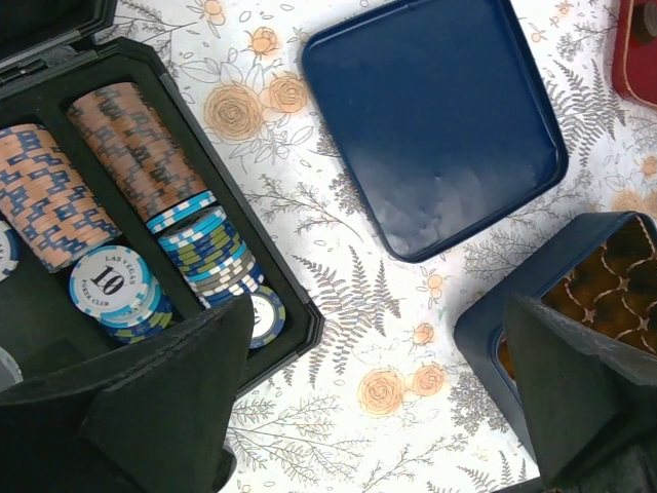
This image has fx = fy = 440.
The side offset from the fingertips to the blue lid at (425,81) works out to 3.3 cm right.
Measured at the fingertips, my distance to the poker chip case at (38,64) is 23.1 cm.
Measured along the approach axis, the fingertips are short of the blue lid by 25.0 cm.
